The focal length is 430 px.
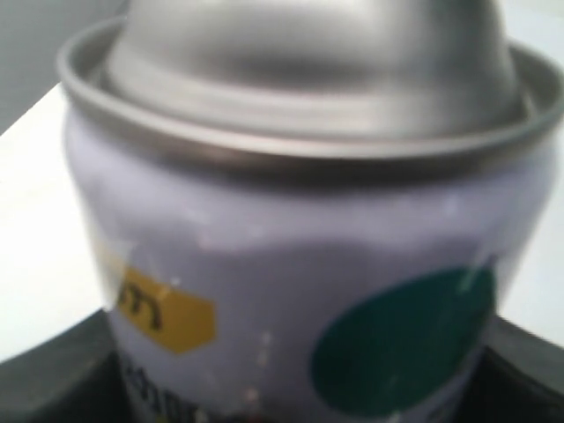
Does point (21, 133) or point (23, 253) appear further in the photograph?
point (21, 133)

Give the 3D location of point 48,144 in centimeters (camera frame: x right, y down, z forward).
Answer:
(-19.7, -4.1, 37.1)

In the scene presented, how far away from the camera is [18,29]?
590 millimetres

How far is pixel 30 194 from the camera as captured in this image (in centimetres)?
34.4

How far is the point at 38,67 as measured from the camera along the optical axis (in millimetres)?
632

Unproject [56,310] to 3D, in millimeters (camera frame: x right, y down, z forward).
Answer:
(-141, 75, 277)

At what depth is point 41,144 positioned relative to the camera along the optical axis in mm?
373

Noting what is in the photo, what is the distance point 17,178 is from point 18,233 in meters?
0.060

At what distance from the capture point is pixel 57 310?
0.908 ft

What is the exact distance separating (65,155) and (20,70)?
1.231 ft

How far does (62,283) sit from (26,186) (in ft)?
0.355

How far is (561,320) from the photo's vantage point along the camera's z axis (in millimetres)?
185

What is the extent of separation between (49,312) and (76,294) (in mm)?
19

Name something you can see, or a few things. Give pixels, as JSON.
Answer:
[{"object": "can", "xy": [300, 256]}]

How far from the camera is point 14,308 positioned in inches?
11.37

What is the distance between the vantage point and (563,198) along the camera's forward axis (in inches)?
8.63
